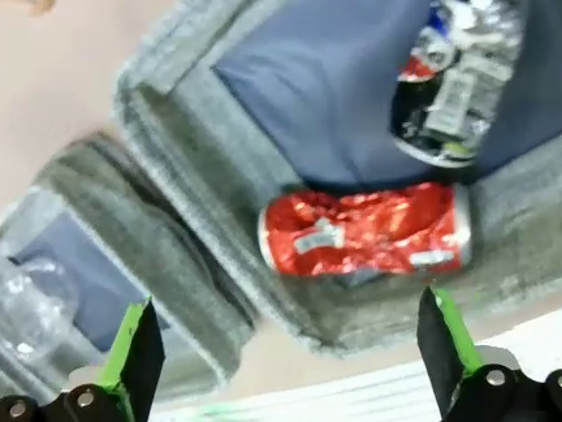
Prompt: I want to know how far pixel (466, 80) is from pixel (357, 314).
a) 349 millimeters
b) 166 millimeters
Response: b

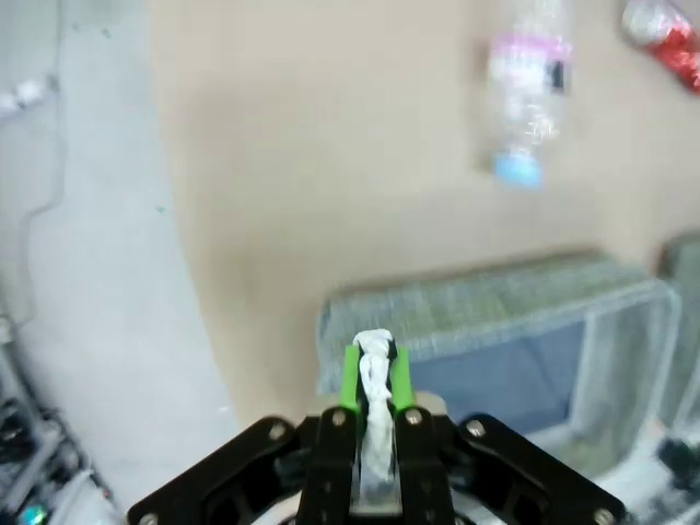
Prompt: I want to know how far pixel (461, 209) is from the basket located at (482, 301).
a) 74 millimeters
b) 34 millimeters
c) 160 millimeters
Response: a

